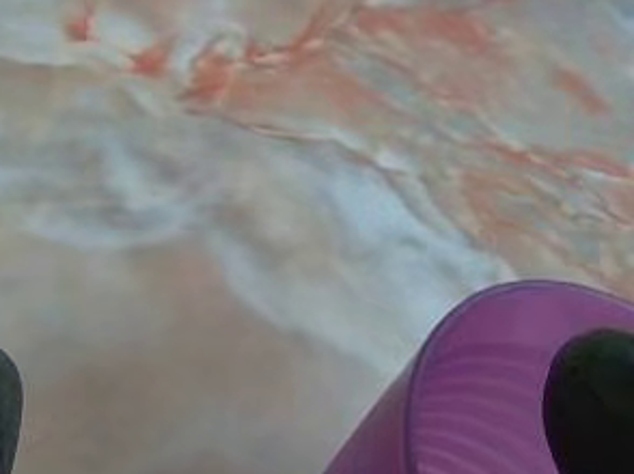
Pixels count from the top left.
depth excess of pixel (227, 322) over pixel (361, 451): 8.4 centimeters
nearest pick (pixel (37, 283), pixel (436, 175)): Pixel (37, 283)
pixel (164, 244) depth: 22.4 centimeters
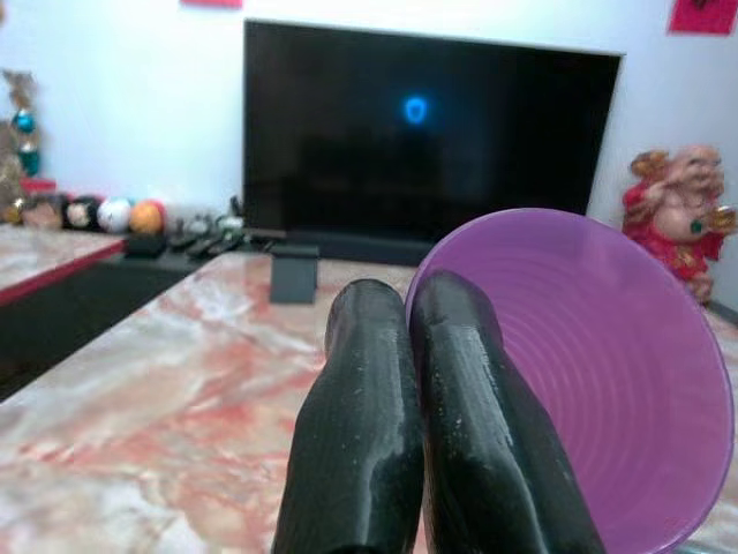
depth excess of pixel (96, 480) over pixel (529, 407): 27.4 centimeters
nearest pick (pixel (84, 226), pixel (550, 339)): Pixel (550, 339)
pixel (451, 332) depth: 7.4 centimeters
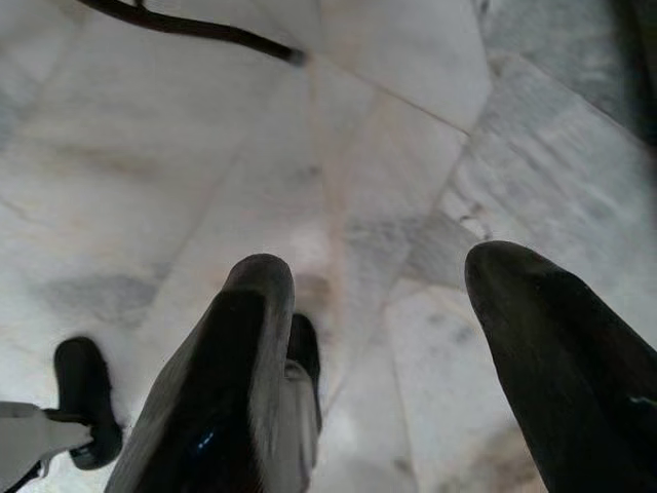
nearest pick (pixel (72, 450), pixel (56, 275)): Pixel (72, 450)
pixel (314, 23) depth: 68.2 centimeters
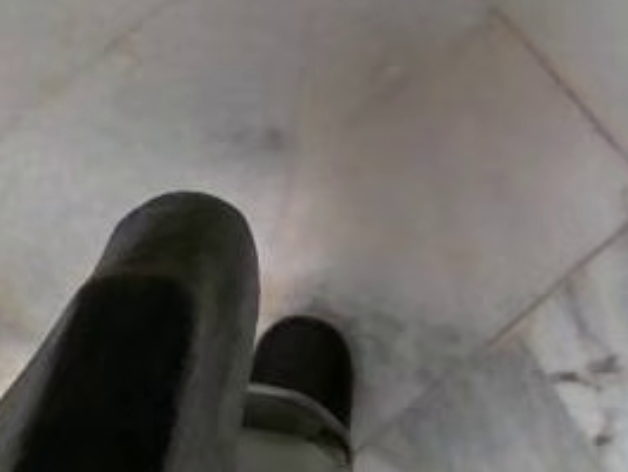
pixel (299, 188) depth: 64.9 centimeters
